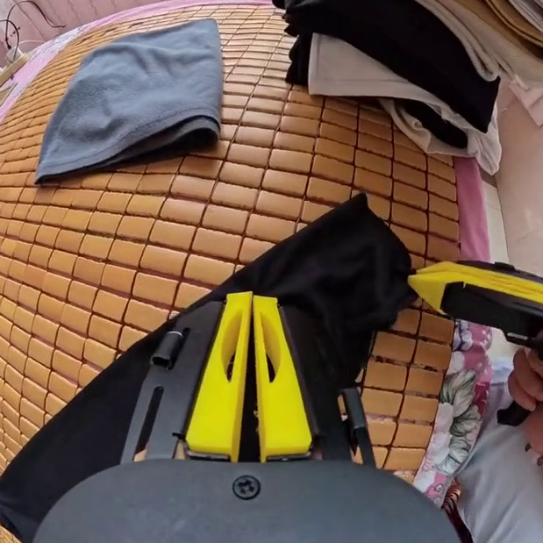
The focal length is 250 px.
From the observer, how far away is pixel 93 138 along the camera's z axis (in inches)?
8.73

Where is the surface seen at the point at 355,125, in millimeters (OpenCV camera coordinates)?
(89, -154, 230)

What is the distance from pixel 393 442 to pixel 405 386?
0.05 meters

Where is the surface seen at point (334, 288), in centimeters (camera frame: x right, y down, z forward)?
(4.7, 1.2, 18.0)

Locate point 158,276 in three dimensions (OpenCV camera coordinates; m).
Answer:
(-0.089, 0.003, 0.183)

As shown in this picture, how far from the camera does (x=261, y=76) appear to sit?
25.0cm

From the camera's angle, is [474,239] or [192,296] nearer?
[192,296]

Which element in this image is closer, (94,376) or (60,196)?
(94,376)

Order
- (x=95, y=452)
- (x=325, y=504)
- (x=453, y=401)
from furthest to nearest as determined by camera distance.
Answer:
(x=453, y=401)
(x=95, y=452)
(x=325, y=504)

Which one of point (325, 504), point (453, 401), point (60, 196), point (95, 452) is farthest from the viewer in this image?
point (60, 196)

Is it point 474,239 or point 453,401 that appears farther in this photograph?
point 474,239

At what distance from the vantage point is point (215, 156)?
0.21 metres

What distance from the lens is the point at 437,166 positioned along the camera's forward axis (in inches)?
8.85

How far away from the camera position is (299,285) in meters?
0.18

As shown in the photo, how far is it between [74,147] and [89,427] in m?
0.30

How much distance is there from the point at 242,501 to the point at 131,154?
0.28m

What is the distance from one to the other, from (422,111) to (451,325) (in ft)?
0.77

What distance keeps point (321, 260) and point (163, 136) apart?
0.626 feet

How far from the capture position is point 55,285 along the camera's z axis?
0.588 ft

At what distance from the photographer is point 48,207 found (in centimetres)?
20.2

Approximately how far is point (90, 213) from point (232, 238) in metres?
0.15

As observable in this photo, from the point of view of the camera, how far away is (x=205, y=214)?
0.649 feet

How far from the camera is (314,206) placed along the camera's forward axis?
0.663ft
